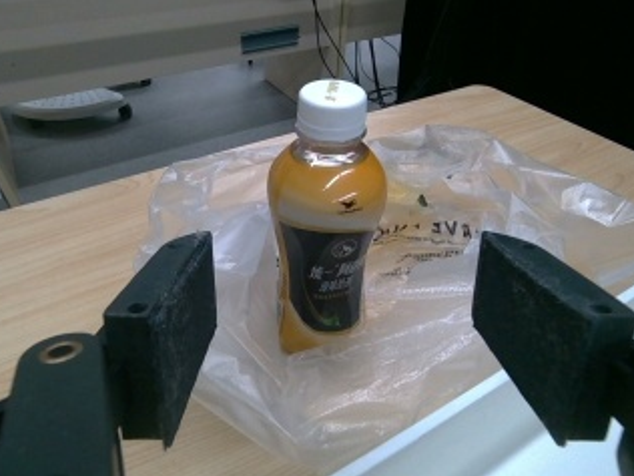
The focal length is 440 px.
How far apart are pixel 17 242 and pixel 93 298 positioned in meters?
0.101

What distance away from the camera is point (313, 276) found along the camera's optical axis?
0.228m

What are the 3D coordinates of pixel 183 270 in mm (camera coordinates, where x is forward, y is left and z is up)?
(83, 26, -6)

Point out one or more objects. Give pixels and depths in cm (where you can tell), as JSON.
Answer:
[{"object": "white cap", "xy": [332, 111], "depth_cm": 17.9}, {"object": "crinkly clear plastic bag", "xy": [516, 211]}]

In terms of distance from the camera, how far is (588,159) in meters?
0.488

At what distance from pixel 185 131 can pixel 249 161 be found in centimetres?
151.8

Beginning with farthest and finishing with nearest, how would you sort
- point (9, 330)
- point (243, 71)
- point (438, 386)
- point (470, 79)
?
1. point (243, 71)
2. point (470, 79)
3. point (9, 330)
4. point (438, 386)

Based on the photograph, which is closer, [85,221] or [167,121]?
[85,221]

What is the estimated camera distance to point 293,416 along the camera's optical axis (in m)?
0.165

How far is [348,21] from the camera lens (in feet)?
5.073

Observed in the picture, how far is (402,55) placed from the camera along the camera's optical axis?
1.476m

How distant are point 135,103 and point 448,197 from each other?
1.855m

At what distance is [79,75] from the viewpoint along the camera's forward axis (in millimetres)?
1198

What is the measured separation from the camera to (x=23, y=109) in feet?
5.051

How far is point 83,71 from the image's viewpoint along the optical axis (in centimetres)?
119.8

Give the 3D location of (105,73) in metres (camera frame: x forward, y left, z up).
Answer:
(1.230, 0.613, 0.477)

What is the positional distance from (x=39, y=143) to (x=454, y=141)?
1733mm
